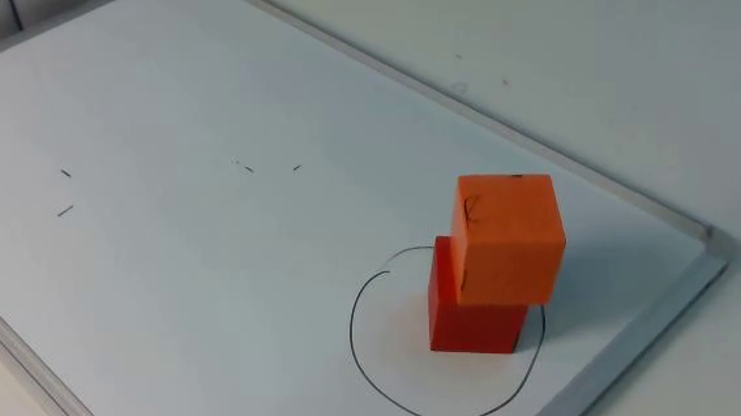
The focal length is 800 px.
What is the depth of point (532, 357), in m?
0.477
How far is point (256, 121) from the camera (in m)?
0.639
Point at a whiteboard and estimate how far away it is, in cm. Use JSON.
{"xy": [162, 193], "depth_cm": 58.6}
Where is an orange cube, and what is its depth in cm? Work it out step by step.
Location: (508, 231)
Edge pixels: (508, 176), (508, 304)
Apparent size = 304 - 176 = 128 px
Actual size: about 6.9 cm
Distance from the camera = focal length * actual size / apparent size = 800 * 6.9 / 128 = 43.1 cm
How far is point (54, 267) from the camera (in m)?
0.541
